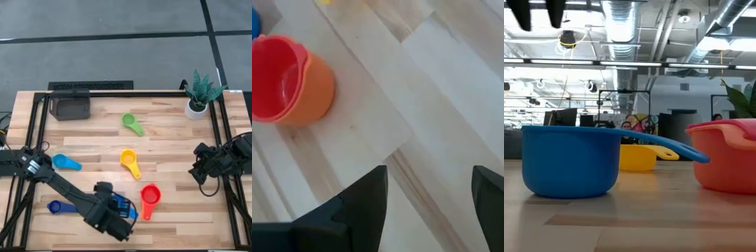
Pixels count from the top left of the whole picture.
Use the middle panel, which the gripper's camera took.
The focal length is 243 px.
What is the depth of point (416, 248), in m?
0.22
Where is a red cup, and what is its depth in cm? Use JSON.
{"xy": [275, 77], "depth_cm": 26.5}
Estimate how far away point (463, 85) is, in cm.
21.5
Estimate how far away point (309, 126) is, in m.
0.28
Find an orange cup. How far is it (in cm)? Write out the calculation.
Position in the image: (312, 92)
Endpoints: (268, 36), (279, 124)
Apparent span = sqrt((279 - 268)**2 + (124 - 36)**2) = 89 px
Actual span ~ 8.4 cm
Depth = focal length * actual span / apparent span = 243 * 8.4 / 89 = 22.9 cm
